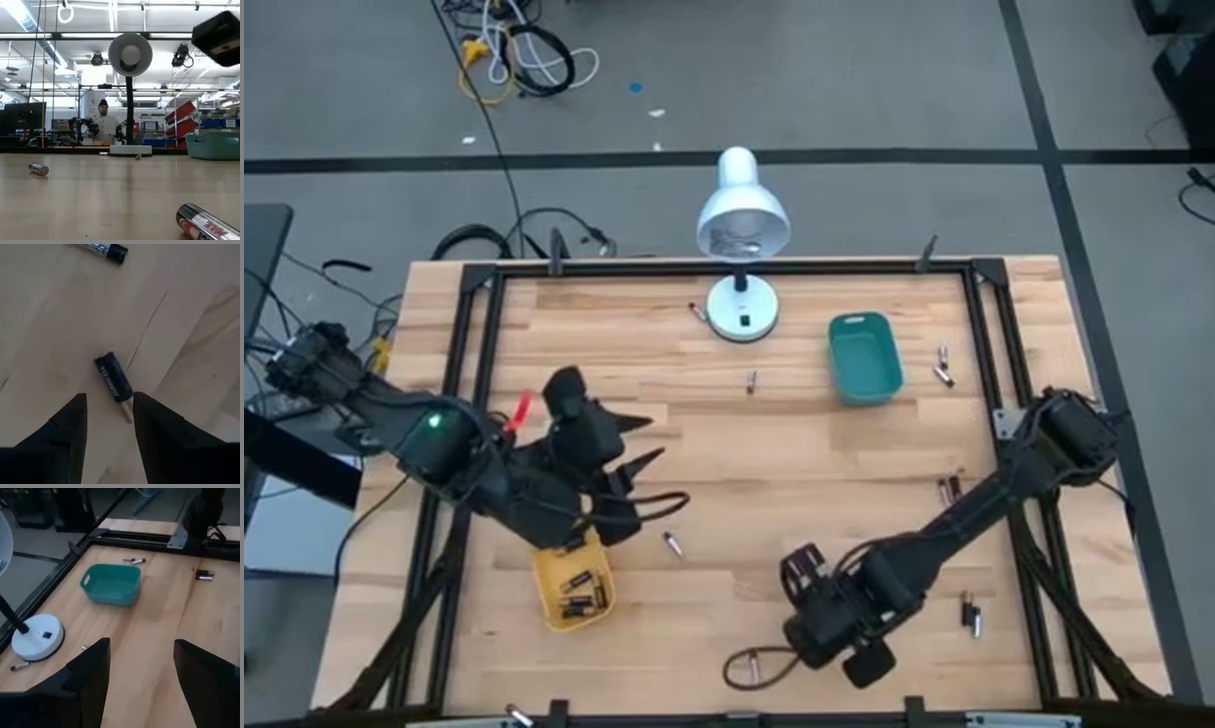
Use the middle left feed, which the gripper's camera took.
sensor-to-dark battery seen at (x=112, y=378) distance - 15 centimeters
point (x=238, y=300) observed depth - 16 centimeters
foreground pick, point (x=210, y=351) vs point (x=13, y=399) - point (x=13, y=399)
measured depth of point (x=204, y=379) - 16 centimeters
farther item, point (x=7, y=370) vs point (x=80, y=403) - point (x=7, y=370)
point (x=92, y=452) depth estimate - 15 centimeters
